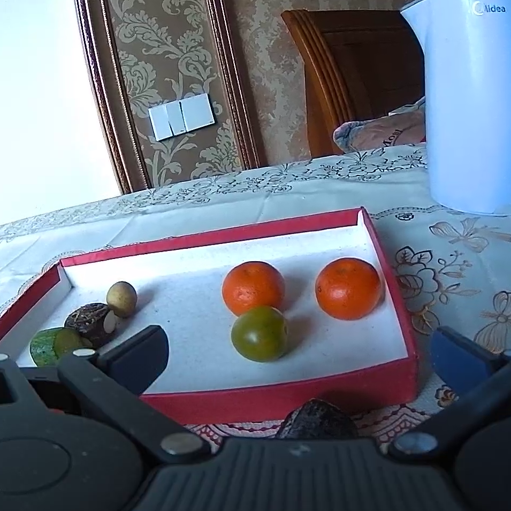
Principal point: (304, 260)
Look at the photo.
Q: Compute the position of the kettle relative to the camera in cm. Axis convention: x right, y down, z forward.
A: (18.6, -9.2, 33.4)
